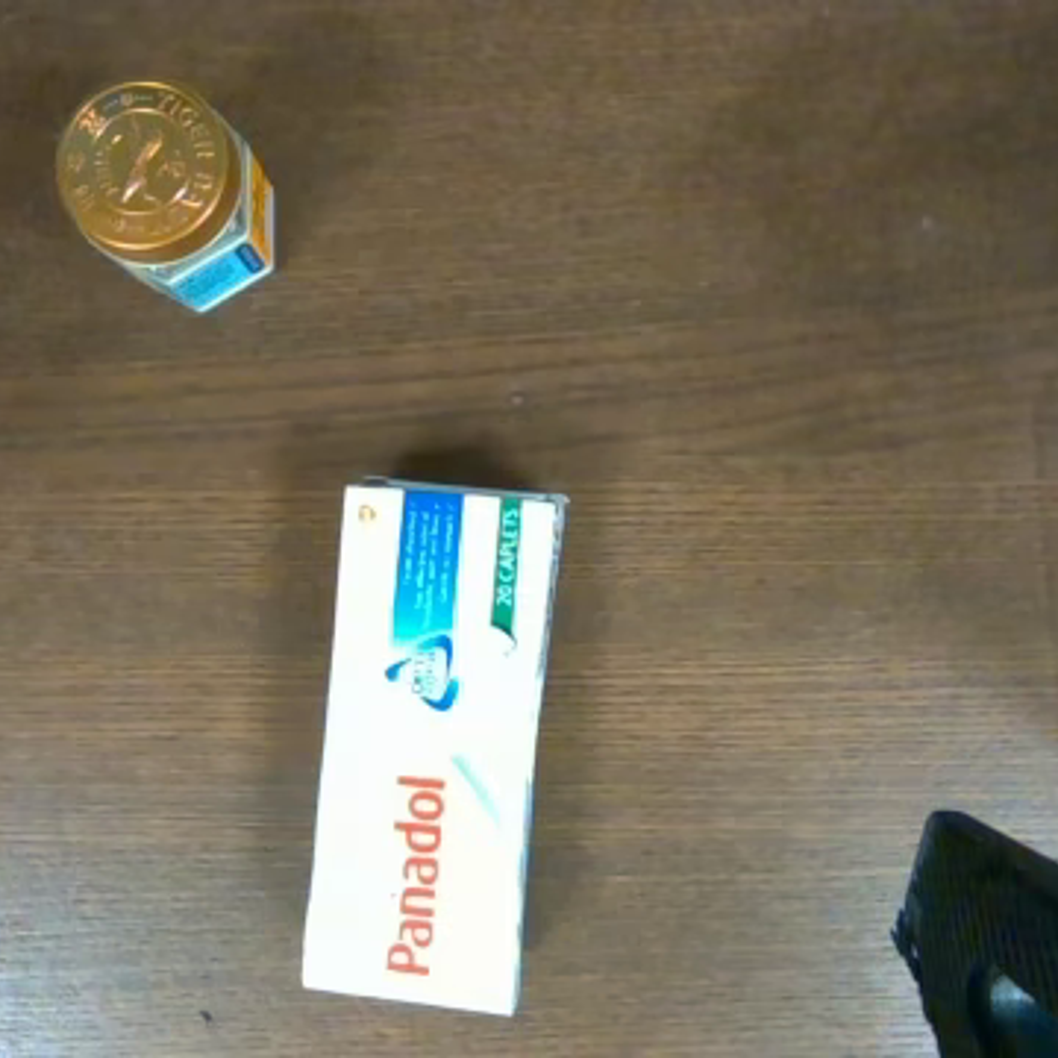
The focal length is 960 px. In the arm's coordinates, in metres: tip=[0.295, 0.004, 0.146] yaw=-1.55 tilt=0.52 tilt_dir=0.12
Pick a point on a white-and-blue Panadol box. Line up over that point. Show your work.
White-and-blue Panadol box: at (448, 548)
Going straight down, the gripper lands at: (481, 709)
Offset right in the picture ≈ -0.008 m
Offset up in the picture ≈ 0.037 m
Picture right, in the arm's axes = (cos(yaw), sin(yaw)) = (cos(-1.55), sin(-1.55)) = (0.021, -1.000)
Picture up, in the arm's axes = (-sin(yaw), cos(yaw)) = (1.000, 0.021)
Move = offset right × picture right + offset up × picture up = -0.008 × (0.021, -1.000) + 0.037 × (1.000, 0.021) = (0.037, 0.009) m
New position = tip + move = (0.295, 0.004) + (0.037, 0.009) = (0.332, 0.013) m
Distance to move = √(0.037² + 0.009²) = 0.038 m
Lined up before moving (within 0.02 m)? 0.038 ≥ 0.02, so no
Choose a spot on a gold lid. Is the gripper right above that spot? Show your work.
Gold lid: at (148, 163)
Going straight down, the gripper lands at: (481, 709)
Offset right in the picture ≈ -0.073 m
Offset up in the picture ≈ 0.121 m
Picture right, in the arm's axes = (cos(yaw), sin(yaw)) = (cos(-1.55), sin(-1.55)) = (0.021, -1.000)
Picture up, in the arm's axes = (-sin(yaw), cos(yaw)) = (1.000, 0.021)
Move = offset right × picture right + offset up × picture up = -0.073 × (0.021, -1.000) + 0.121 × (1.000, 0.021) = (0.119, 0.076) m
New position = tip + move = (0.295, 0.004) + (0.119, 0.076) = (0.414, 0.080) m
Distance to move = √(0.119² + 0.076²) = 0.141 m
Lined up (within 0.02 m)? 0.141 ≥ 0.02, so no
